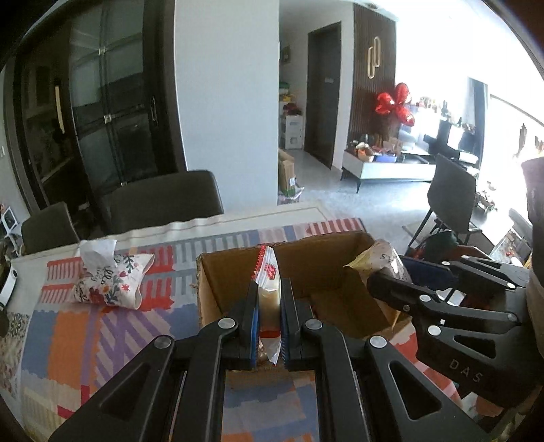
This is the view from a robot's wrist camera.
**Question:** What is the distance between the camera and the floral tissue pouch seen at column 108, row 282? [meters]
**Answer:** ~0.31 m.

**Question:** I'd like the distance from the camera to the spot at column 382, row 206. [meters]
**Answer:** ~1.98 m.

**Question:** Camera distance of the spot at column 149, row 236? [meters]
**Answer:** ~0.50 m.

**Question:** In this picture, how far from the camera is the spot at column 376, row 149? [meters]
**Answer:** ~1.98 m.

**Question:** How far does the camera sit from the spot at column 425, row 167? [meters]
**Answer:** ~2.21 m.

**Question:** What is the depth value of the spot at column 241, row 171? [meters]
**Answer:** ~1.31 m.

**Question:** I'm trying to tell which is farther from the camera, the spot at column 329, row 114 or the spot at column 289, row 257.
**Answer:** The spot at column 329, row 114.

